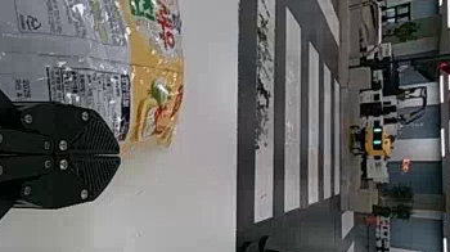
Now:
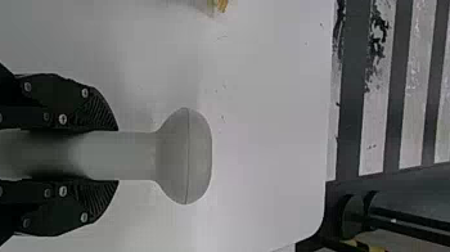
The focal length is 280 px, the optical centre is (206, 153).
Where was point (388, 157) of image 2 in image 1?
[276, 203]
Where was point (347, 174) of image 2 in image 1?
[245, 223]
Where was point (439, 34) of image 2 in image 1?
[303, 101]
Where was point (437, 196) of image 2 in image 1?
[312, 231]
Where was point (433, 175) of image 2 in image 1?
[309, 214]
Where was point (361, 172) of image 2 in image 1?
[256, 220]
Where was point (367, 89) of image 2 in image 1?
[257, 146]
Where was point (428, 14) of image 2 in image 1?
[296, 87]
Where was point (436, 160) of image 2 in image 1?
[309, 201]
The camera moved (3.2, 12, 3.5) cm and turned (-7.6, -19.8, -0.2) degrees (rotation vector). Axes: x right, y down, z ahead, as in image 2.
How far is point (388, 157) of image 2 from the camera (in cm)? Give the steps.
Match in image 1: (276, 203)
Lens distortion: small
Without the rotation = (276, 203) rotated by (7.6, 19.8, 0.2) degrees = (391, 171)
Disparity in y = 171 - 157 = 14 px
Pixels from centre = 171 - 153 = 18 px
Depth = (focal length · move down - pixels from centre · move ahead) / disparity = (280 · 12 - 18 · 3.5) / 14 = (3360 - 63) / 14 = 3297 / 14 = 235.5 cm
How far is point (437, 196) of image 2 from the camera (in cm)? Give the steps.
Match in image 1: (312, 231)
Lens distortion: small
Without the rotation = (312, 231) rotated by (7.6, 19.8, 0.2) degrees = (439, 205)
Disparity in y = 205 - 196 = 9 px, too small to triangulate
Depth by eye ≈ 322.3 cm
